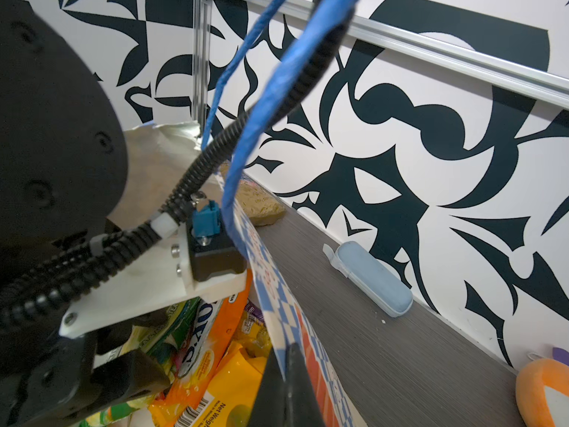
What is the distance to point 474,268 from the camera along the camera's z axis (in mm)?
481

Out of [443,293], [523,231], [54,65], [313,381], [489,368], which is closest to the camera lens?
[54,65]

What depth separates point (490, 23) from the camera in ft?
1.165

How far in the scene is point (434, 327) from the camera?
487mm

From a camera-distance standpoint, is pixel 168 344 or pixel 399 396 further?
pixel 399 396

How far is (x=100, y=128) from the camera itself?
0.272 ft

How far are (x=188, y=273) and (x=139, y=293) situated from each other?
24 millimetres

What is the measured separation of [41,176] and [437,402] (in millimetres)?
522

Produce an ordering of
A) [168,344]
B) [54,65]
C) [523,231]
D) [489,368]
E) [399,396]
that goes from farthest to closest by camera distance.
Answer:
[489,368]
[523,231]
[399,396]
[168,344]
[54,65]

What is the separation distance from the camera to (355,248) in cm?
54.8

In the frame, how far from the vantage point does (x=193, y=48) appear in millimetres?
704

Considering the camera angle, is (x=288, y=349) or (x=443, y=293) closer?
(x=288, y=349)

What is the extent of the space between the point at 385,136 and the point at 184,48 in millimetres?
580

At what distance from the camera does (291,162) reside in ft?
2.288

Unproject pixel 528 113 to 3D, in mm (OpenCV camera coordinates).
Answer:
(372, -142, 365)

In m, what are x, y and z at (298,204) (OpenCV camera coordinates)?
(0.041, -0.025, 0.727)

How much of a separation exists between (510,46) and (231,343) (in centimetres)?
52.0

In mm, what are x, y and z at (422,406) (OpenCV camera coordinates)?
(211, 275, 373)

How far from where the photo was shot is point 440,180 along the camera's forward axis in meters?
0.473

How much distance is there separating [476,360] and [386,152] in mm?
408

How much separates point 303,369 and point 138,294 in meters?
0.094

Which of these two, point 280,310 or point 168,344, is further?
point 168,344

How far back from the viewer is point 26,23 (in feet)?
0.214
